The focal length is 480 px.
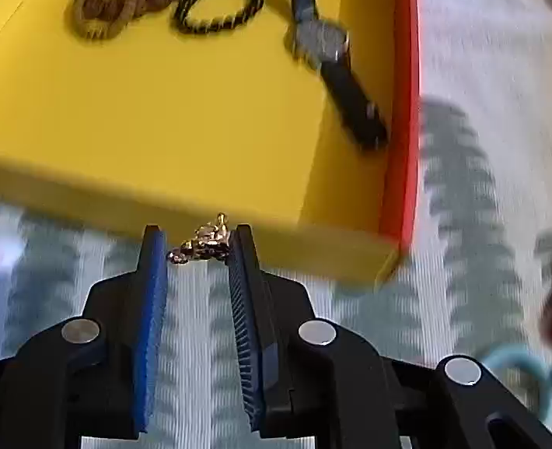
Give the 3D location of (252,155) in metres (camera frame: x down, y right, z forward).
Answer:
(-0.040, -0.014, 0.278)

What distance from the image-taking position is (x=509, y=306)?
9.94 inches

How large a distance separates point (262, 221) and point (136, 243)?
9.9 cm

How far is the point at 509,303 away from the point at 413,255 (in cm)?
6.7

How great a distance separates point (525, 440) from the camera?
63 mm

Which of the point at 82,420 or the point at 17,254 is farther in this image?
the point at 17,254

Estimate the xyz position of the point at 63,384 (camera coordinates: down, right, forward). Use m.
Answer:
(0.026, -0.032, 0.068)

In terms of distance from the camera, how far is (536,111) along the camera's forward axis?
30.5 cm

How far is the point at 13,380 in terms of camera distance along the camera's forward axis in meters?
0.066

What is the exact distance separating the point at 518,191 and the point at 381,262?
12.8 cm

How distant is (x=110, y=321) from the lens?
3.45 inches

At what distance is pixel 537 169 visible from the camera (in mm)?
288

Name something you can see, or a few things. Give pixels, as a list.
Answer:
- small gold trinket [204,241]

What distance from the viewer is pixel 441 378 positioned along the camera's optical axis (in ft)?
0.248

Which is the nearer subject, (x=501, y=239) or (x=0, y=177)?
(x=0, y=177)

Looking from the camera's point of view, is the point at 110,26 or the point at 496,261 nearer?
the point at 496,261

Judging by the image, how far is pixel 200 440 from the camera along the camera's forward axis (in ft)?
0.765

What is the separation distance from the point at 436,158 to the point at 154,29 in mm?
218
